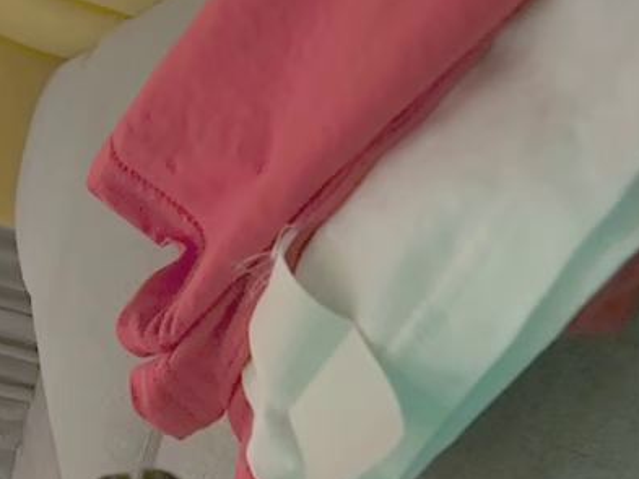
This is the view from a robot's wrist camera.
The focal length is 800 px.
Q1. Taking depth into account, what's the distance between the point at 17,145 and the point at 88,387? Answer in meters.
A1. roughly 2.200m

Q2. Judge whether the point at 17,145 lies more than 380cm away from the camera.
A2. no

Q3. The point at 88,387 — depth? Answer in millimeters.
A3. roughly 689mm

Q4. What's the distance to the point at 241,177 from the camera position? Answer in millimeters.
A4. roughly 219mm

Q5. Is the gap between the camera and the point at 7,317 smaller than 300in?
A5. yes

